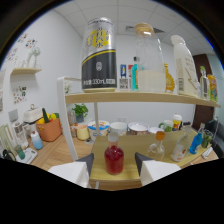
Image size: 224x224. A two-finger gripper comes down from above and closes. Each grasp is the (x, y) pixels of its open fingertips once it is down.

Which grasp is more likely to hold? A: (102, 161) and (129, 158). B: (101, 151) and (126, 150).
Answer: B

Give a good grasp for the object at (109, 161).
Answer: [[100, 149], [125, 146]]

